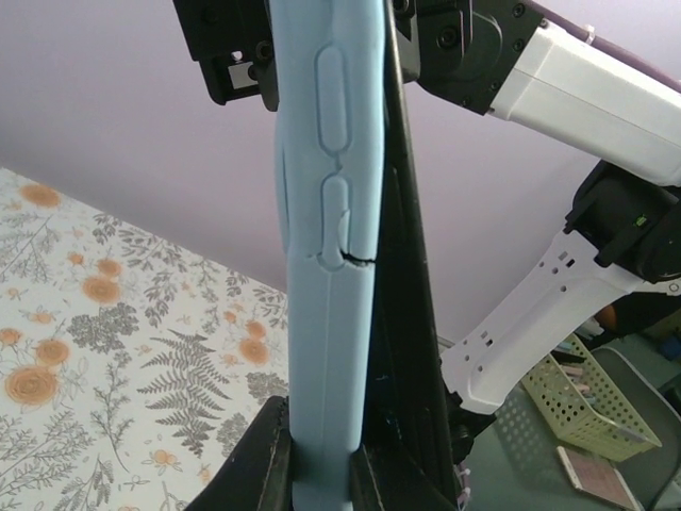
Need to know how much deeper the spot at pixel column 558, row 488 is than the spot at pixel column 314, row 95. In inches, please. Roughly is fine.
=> About 26 inches.
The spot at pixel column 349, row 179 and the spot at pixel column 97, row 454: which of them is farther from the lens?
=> It would be the spot at pixel column 97, row 454.
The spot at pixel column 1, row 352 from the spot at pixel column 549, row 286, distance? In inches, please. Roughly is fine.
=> Looks like 19 inches.
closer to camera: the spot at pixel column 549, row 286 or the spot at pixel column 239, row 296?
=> I'd say the spot at pixel column 549, row 286.
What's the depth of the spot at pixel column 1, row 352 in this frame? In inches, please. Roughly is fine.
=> It's roughly 15 inches from the lens.
